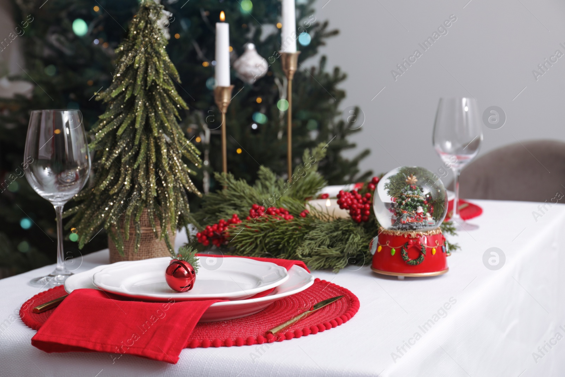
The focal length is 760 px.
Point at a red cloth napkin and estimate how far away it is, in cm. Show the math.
Position in the image: (126, 324)
Edge pixels: (31, 338), (305, 268)
Apparent size = sqrt((305 - 31)^2 + (338 - 268)^2) = 283 px
True size ≈ 29.1 cm
Depth = focal length * true size / apparent size = 760 * 29.1 / 283 = 78.1 cm
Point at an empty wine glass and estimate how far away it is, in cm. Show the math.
Position in the image: (56, 169)
Edge pixels: (54, 286), (58, 110)
Apparent size = sqrt((58 - 54)^2 + (286 - 110)^2) = 176 px
True size ≈ 22.5 cm
Depth = focal length * true size / apparent size = 760 * 22.5 / 176 = 97.2 cm
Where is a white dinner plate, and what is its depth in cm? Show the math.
Position in the image: (219, 307)
Edge pixels: (64, 285), (308, 287)
Apparent size = sqrt((308 - 64)^2 + (287 - 285)^2) = 244 px
True size ≈ 27.2 cm
Depth = focal length * true size / apparent size = 760 * 27.2 / 244 = 84.7 cm
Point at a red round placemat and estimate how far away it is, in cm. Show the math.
Position in the image: (248, 324)
Edge pixels: (25, 321), (356, 312)
Apparent size = sqrt((356 - 25)^2 + (321 - 312)^2) = 331 px
True size ≈ 36.7 cm
Depth = focal length * true size / apparent size = 760 * 36.7 / 331 = 84.3 cm
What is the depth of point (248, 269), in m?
0.965
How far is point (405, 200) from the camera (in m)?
1.039
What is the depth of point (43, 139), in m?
0.966
